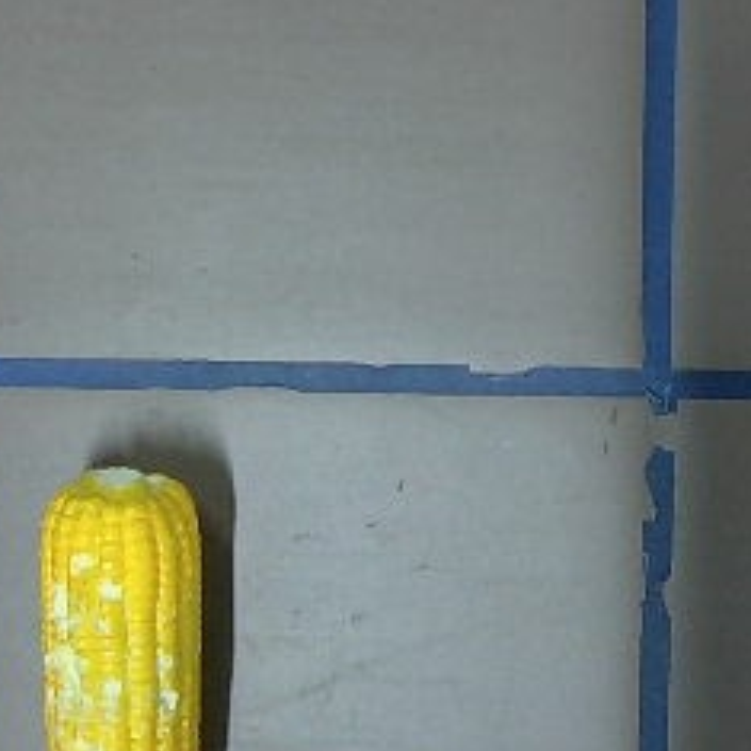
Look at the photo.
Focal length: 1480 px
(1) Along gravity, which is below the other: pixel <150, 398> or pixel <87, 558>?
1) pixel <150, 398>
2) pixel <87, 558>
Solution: 1
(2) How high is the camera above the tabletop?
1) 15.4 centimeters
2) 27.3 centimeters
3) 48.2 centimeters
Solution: 3
